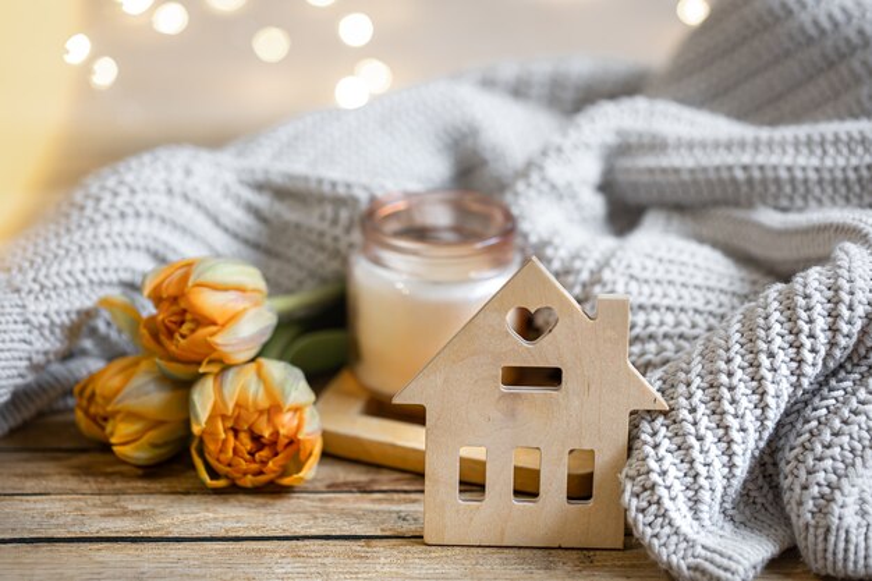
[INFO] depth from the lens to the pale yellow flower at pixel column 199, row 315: 0.706 m
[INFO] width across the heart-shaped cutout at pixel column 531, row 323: 0.024 m
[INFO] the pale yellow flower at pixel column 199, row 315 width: 0.069 m
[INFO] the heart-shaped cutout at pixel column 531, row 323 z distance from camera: 0.807 m
